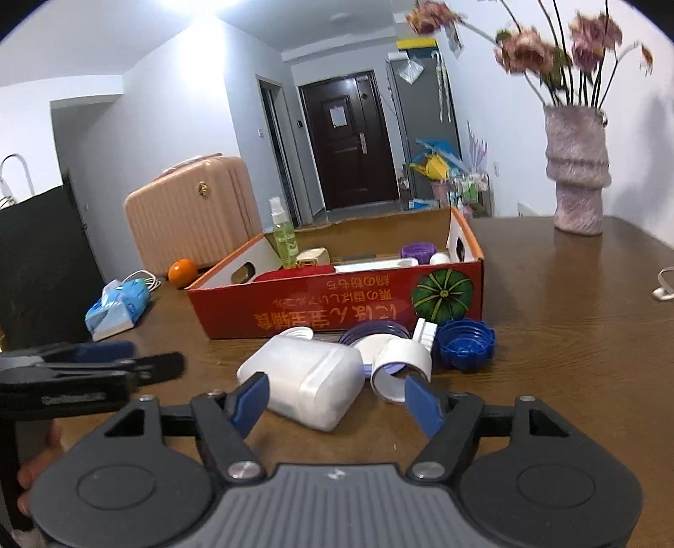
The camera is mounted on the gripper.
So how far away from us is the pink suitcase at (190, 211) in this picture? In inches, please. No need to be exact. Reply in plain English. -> The pink suitcase at (190, 211) appears at a camera distance of 23 in.
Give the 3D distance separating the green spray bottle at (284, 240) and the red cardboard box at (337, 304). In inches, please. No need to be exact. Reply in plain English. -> The distance from the green spray bottle at (284, 240) to the red cardboard box at (337, 304) is 9 in.
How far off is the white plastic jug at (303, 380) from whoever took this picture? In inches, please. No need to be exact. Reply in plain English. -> The white plastic jug at (303, 380) lies at roughly 8 in from the camera.
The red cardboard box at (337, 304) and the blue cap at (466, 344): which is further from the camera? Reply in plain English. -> As for the red cardboard box at (337, 304) and the blue cap at (466, 344), the farther away is the red cardboard box.
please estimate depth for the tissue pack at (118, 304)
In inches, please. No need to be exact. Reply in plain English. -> The distance between the camera and the tissue pack at (118, 304) comes out to 18 in.
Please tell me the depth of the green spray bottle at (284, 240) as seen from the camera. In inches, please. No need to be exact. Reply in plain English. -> The camera is separated from the green spray bottle at (284, 240) by 19 in.
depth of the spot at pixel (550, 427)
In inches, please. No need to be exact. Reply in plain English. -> The spot at pixel (550, 427) sits 3 in from the camera.
